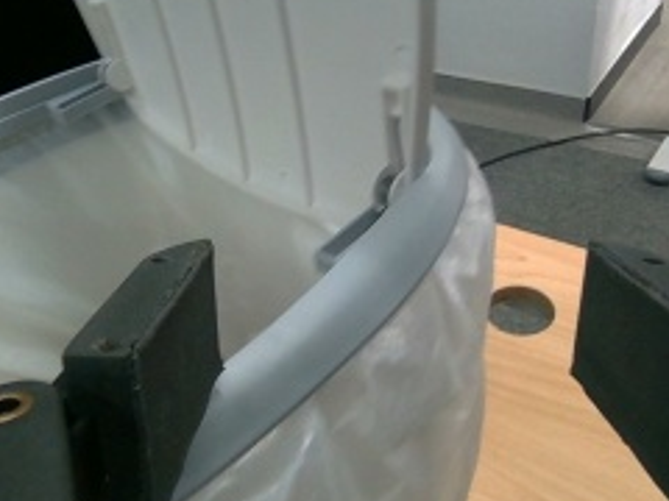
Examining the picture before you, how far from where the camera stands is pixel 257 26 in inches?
6.65

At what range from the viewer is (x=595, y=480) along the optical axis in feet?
1.10

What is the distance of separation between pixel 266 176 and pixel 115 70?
0.08 meters

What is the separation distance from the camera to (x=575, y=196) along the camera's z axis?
4.992 ft

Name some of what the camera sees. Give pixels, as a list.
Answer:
- clear bag liner (369, 468)

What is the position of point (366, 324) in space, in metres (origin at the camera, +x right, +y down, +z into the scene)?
(0.006, 0.015, 0.122)

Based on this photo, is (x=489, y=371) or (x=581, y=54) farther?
(x=581, y=54)

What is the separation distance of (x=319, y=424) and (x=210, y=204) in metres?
0.14

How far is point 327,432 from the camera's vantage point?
0.12m

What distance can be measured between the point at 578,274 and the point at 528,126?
1436 millimetres

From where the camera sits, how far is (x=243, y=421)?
0.09 meters

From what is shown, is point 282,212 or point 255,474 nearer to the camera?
point 255,474

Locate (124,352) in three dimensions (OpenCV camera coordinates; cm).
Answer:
(-2.3, 1.1, 6.6)

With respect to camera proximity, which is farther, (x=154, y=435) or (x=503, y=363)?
(x=503, y=363)

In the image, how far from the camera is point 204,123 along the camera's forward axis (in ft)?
0.71

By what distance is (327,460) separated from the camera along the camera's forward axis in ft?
0.38

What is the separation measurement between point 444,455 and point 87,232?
0.18 m

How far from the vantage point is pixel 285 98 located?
17.7cm
